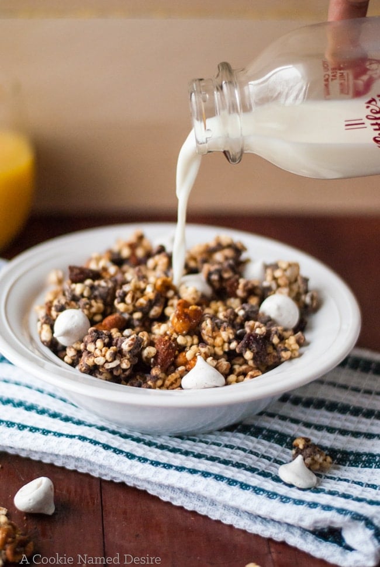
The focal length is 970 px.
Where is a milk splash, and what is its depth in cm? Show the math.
Position in the image: (183, 197)
Opposite edges: (177, 287), (192, 130)
Size in pixels = sqrt((192 - 177)**2 + (287 - 130)**2) = 158 px
True size ~ 8.1 cm
Distance = focal length * true size / size in pixels = 970 * 8.1 / 158 = 49.7 cm
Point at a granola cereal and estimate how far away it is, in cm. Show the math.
Position in the image: (173, 317)
Opposite edges: (40, 315), (315, 308)
Size in pixels = sqrt((315 - 40)**2 + (315 - 308)**2) = 275 px
True size ~ 13.7 cm
Distance = focal length * true size / size in pixels = 970 * 13.7 / 275 = 48.3 cm
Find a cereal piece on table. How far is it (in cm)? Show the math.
Position in the image: (311, 454)
Opposite edges: (293, 441), (329, 468)
Size in pixels = sqrt((329 - 293)**2 + (468 - 441)**2) = 45 px
True size ~ 2.0 cm
Distance = focal length * true size / size in pixels = 970 * 2.0 / 45 = 43.1 cm
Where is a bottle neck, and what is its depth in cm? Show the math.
Position in the image: (218, 114)
Opposite edges: (219, 63), (231, 163)
Size in pixels = sqrt((231 - 219)**2 + (163 - 63)**2) = 101 px
True size ~ 4.7 cm
Distance = focal length * true size / size in pixels = 970 * 4.7 / 101 = 45.1 cm
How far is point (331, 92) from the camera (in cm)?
45.2
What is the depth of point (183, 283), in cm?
50.7
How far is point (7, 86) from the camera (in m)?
0.632
